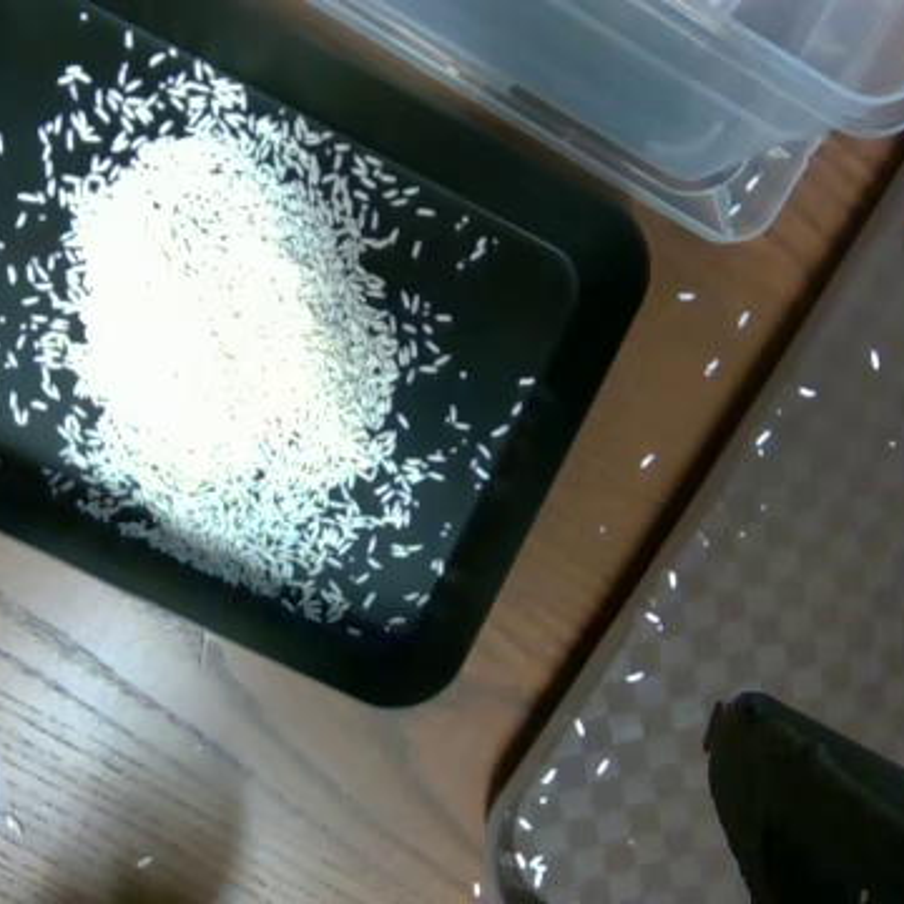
> please estimate depth for the brown tray located at [844, 591]
Roughly is fine. Spell it out.
Thirteen inches.
> sideways offset the brown tray located at [844, 591] vs gripper
Roughly is fine. Spell it out.
Eight inches to the right.
